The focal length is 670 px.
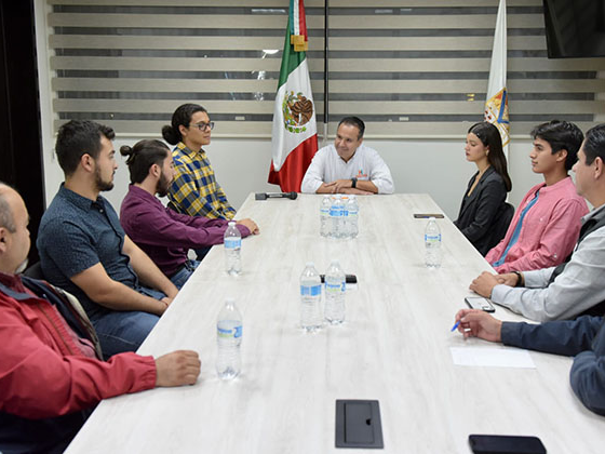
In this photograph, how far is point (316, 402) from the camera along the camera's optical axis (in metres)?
1.48

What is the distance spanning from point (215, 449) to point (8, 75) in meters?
4.89

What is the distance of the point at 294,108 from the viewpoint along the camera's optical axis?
5.54 metres

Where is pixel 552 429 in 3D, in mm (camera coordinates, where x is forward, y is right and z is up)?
(1352, 509, -412)

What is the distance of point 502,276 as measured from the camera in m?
2.43

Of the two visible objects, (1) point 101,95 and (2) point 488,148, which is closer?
(2) point 488,148

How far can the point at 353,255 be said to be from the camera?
285 cm

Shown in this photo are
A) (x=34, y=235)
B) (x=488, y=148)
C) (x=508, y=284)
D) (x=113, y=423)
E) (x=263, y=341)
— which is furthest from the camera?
(x=34, y=235)

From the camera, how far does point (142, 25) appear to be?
565cm

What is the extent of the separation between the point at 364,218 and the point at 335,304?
179 centimetres

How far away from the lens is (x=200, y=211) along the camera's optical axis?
3982mm

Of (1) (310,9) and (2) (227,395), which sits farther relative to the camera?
(1) (310,9)

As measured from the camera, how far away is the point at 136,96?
5.77m

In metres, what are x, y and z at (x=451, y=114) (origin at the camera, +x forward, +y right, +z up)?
(5.71, 1.27, 0.97)

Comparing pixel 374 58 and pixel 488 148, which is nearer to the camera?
pixel 488 148

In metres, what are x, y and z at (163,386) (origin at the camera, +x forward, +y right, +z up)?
(1.56, -0.32, -0.37)

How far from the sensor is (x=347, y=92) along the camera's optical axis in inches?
226

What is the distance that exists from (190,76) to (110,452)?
4.81 metres

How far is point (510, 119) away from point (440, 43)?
34.9 inches

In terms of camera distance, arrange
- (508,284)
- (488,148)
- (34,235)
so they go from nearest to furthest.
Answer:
(508,284)
(488,148)
(34,235)

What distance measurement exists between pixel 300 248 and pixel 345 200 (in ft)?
1.47

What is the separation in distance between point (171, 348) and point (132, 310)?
0.88 m

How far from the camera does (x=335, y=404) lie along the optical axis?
146 cm
